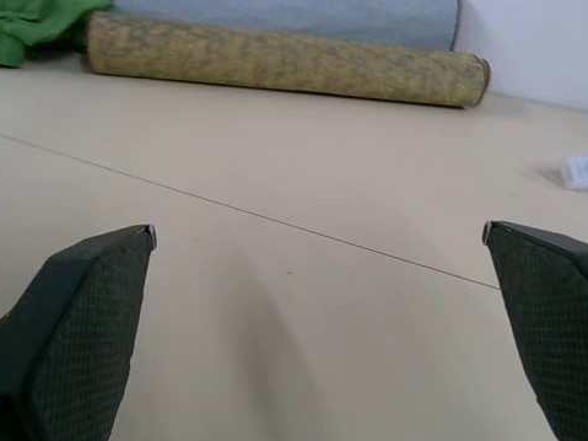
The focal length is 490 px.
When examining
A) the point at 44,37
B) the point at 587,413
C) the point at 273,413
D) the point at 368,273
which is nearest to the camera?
the point at 587,413

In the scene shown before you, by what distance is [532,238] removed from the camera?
0.085 meters

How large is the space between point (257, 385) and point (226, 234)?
0.097 meters

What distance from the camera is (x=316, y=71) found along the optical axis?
0.471 meters

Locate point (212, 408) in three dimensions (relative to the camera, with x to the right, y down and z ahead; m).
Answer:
(-0.024, 0.057, 0.147)

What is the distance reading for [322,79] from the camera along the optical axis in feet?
1.555

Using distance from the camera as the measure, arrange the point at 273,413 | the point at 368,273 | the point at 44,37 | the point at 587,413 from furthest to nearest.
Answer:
the point at 44,37 → the point at 368,273 → the point at 273,413 → the point at 587,413

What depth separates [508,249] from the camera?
0.305 feet

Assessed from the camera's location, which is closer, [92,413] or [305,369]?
[92,413]

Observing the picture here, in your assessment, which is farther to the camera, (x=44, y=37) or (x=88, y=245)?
(x=44, y=37)

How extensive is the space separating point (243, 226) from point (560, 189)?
0.744 ft

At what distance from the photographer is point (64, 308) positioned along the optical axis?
0.064 meters

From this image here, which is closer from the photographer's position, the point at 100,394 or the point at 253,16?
the point at 100,394

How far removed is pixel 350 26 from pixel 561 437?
53.1cm

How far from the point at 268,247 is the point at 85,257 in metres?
0.160

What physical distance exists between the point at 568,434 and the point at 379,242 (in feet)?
0.558

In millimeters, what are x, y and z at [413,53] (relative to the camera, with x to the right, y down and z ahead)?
(118, -166, 477)

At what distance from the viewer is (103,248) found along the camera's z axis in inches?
3.13

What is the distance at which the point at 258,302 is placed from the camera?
19.4cm

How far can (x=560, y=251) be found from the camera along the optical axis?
0.249ft

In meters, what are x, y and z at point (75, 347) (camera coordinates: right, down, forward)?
(-0.030, 0.017, 0.066)

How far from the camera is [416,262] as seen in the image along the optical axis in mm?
230

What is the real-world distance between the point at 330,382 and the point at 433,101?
394 mm
